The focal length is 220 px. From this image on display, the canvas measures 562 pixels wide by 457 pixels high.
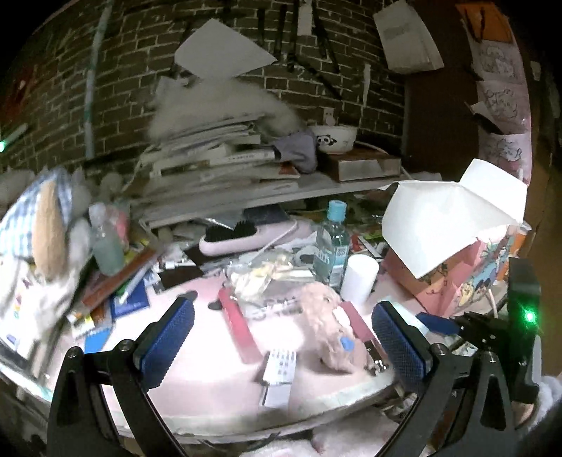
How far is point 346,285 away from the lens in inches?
9.89

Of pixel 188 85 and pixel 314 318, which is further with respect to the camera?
pixel 188 85

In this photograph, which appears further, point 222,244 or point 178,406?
point 222,244

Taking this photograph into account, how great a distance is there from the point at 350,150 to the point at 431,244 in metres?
0.316

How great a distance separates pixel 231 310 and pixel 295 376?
9.7 centimetres

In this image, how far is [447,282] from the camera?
198 millimetres

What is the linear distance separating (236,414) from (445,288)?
0.258 metres

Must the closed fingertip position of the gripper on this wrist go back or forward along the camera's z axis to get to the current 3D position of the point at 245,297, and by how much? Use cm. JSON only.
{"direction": "forward", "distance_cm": 8.4}

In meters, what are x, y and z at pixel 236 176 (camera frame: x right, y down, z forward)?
(-0.079, -0.113, 0.371)

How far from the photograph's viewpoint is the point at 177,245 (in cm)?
35.0

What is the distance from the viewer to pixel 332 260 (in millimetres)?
248

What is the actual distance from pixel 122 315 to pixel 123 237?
0.127 metres

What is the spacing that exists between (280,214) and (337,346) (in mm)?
286

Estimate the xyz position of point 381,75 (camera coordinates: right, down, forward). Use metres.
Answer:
(0.395, -0.647, 0.597)

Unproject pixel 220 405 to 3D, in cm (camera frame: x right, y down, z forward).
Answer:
(-5.1, 14.0, 13.9)

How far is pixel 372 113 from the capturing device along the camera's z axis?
2.207 ft

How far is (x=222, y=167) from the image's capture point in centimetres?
38.0

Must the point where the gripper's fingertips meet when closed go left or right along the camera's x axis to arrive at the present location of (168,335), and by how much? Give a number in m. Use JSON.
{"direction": "left", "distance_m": 0.048}

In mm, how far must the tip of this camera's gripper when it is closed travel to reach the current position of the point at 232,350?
108

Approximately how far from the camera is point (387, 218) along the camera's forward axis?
0.269 meters

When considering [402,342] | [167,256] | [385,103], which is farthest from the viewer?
[385,103]

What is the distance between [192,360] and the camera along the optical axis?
0.175 meters

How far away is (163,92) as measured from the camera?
408mm

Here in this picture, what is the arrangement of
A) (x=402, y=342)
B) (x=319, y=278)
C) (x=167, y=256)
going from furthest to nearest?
(x=167, y=256), (x=319, y=278), (x=402, y=342)

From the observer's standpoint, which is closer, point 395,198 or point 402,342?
point 402,342

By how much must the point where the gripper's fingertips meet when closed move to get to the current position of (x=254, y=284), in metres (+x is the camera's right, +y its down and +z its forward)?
(-0.028, 0.012, 0.093)

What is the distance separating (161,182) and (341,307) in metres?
0.379
